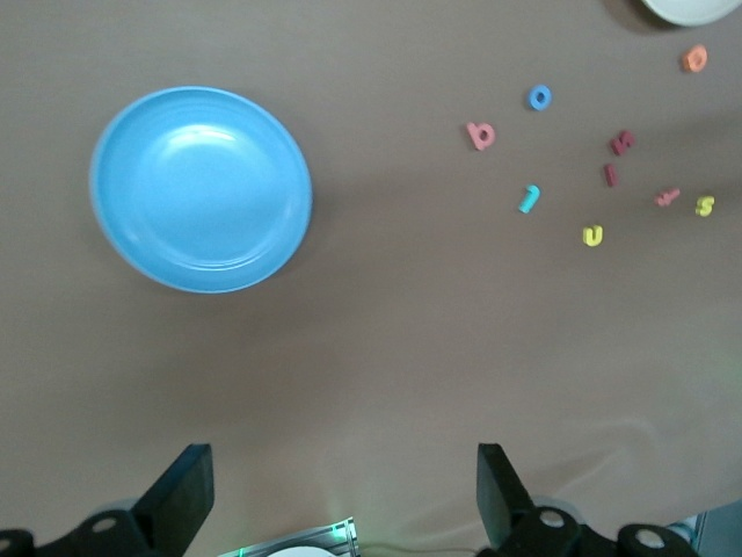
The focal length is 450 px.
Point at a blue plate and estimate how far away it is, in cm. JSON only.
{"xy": [202, 188], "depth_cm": 44.6}
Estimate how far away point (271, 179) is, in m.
0.458
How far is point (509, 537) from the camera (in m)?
0.102
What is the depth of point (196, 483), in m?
0.136
